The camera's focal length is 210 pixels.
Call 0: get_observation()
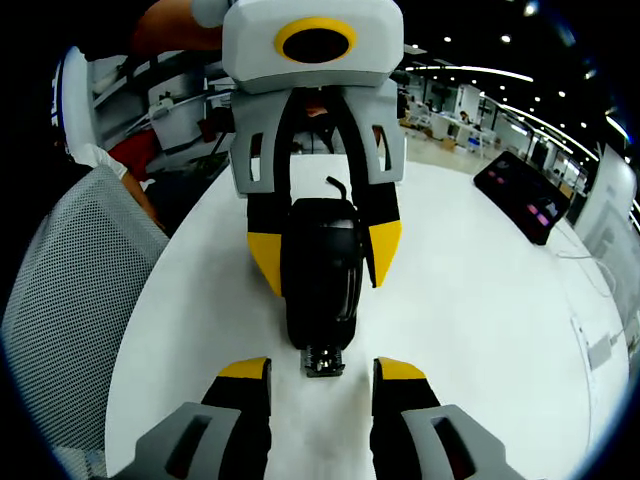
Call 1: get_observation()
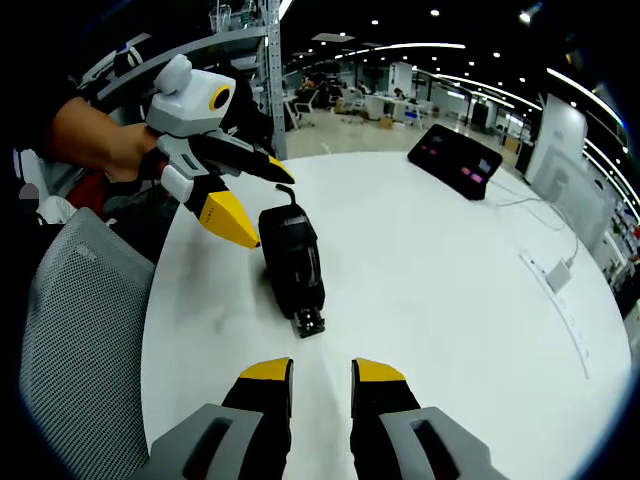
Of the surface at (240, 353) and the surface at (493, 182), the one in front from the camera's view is the surface at (240, 353).
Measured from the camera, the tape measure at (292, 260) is 175 mm away.
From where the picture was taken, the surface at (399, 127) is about 3248 mm away.
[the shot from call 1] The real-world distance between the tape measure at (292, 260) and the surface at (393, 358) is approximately 127 mm.
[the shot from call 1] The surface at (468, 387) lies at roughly 135 mm from the camera.
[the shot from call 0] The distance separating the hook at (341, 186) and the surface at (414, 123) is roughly 4528 mm.
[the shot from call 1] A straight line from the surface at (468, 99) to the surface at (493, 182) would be 5638 mm long.
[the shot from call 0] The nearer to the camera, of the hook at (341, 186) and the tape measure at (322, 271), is the tape measure.
